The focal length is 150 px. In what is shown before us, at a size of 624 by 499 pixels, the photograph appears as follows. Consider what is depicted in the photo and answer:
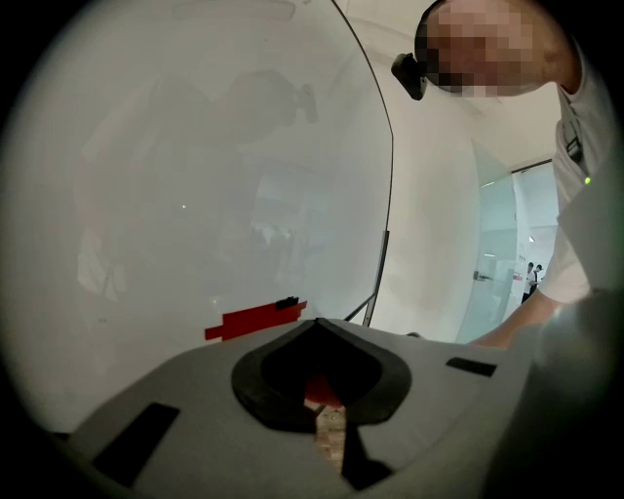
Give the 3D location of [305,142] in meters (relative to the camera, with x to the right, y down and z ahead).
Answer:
(-0.009, -0.127, 0.153)

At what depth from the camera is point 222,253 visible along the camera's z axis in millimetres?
101

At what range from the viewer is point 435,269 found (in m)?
0.969

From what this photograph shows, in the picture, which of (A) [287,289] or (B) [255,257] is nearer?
(B) [255,257]

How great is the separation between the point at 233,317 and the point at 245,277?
37 millimetres

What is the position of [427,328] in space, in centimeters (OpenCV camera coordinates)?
(97.5, 68.2, 97.6)

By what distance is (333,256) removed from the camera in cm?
25.3

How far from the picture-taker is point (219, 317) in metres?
0.102

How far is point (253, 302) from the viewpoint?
0.128 meters

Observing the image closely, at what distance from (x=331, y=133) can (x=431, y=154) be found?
1.434m

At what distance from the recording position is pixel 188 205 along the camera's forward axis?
7.6cm

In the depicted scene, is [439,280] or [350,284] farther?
[439,280]

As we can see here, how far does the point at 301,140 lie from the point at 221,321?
20.0cm

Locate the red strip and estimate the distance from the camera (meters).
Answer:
(256,319), 0.133 meters

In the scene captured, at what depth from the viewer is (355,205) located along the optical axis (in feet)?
1.005

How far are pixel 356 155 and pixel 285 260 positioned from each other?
0.276m

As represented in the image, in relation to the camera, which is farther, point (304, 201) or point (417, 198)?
point (417, 198)

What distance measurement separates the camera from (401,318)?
105.4cm
